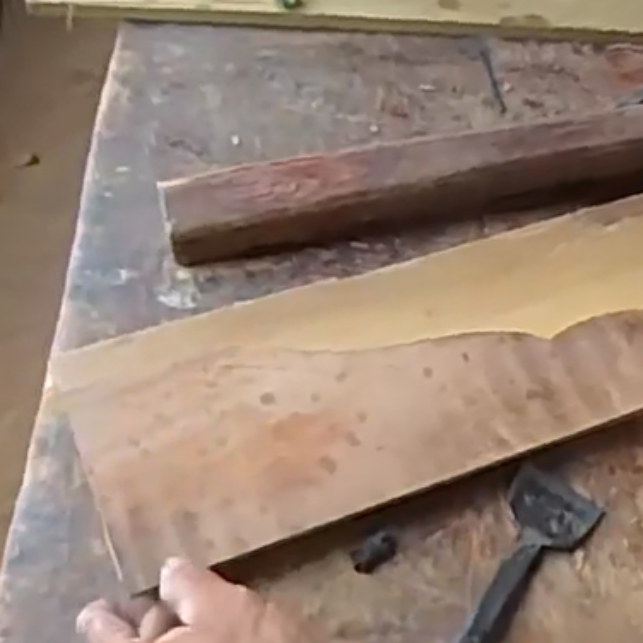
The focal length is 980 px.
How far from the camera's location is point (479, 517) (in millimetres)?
569

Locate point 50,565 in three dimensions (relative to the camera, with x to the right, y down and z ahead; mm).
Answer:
(-151, 136, 539)

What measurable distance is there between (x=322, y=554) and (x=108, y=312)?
203 mm

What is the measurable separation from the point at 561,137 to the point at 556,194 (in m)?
0.041

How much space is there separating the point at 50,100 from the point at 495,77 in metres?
0.998

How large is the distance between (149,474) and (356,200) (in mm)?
217

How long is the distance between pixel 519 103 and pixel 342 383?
27.6 cm

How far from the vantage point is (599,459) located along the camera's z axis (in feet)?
1.942

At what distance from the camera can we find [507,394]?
22.82 inches

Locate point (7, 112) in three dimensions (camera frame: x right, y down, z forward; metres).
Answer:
(-0.484, -0.322, 1.519)

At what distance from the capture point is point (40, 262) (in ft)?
4.759

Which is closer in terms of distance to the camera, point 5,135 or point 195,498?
point 195,498

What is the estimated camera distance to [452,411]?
1.878 ft

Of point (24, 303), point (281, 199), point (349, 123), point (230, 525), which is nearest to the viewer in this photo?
point (230, 525)

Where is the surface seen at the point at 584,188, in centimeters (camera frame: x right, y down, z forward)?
(17.9, -9.0, 67.3)

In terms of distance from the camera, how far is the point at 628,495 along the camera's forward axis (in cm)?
58.4

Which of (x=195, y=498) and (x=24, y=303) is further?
(x=24, y=303)

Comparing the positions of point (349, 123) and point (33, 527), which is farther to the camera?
point (349, 123)

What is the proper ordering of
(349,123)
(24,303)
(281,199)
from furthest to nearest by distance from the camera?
1. (24,303)
2. (349,123)
3. (281,199)

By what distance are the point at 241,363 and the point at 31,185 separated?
1028mm

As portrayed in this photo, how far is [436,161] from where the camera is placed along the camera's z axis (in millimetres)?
629

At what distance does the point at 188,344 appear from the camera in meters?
0.584

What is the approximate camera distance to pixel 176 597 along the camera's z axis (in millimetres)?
467
